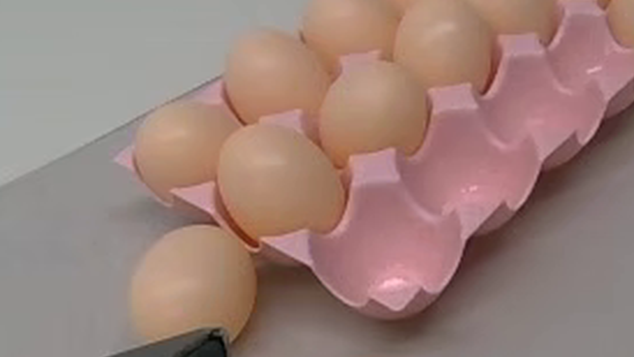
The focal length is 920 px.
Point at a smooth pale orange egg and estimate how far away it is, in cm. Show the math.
Location: (281, 186)
Opposite edges: (218, 179), (341, 179)
Span in the image = 341 − 218 = 123 px
Real span ≈ 3.9 cm
Depth = focal length × real span / span in the image = 920 × 3.9 / 123 = 29.2 cm
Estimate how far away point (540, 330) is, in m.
0.275
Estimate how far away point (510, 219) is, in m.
0.317
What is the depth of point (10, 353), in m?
0.288
